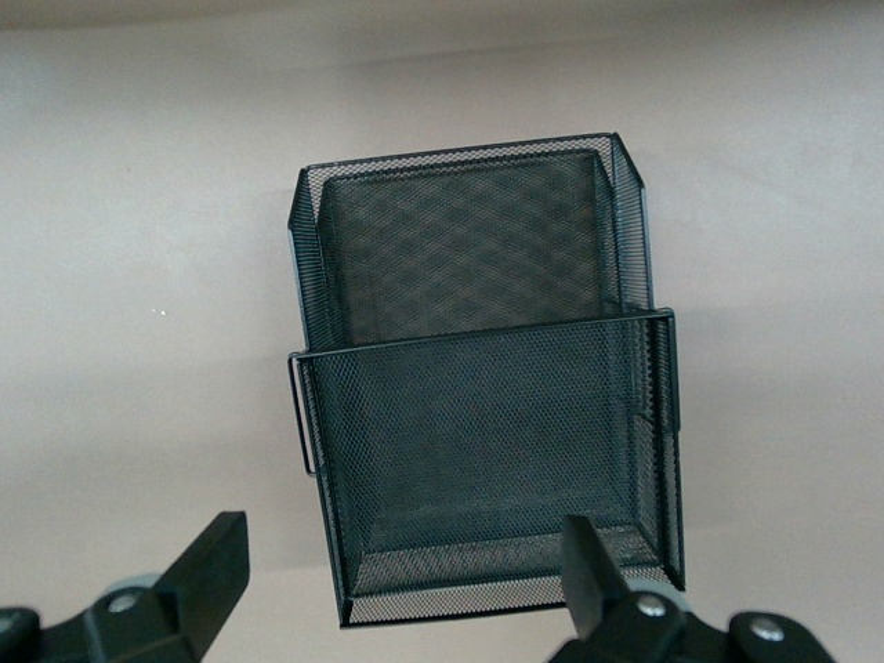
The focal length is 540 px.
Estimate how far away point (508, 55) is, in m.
0.467
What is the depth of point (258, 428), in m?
0.514
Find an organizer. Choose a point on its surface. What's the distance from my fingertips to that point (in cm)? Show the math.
Where the fingertips would meet: pixel (410, 528), depth ≈ 16.4 cm
Organizer: pixel (484, 376), depth ≈ 48.6 cm
Ahead = object depth - fingertip depth = 48.6 - 16.4 = 32.2 cm
Right of the fingertips ≈ 4.6 cm
Down from the fingertips ≈ -2.1 cm
Distance = sqrt(ahead^2 + right^2 + down^2) = sqrt(32.2^2 + 4.6^2 + (-2.1)^2) = 32.6 cm
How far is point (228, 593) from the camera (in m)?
0.136
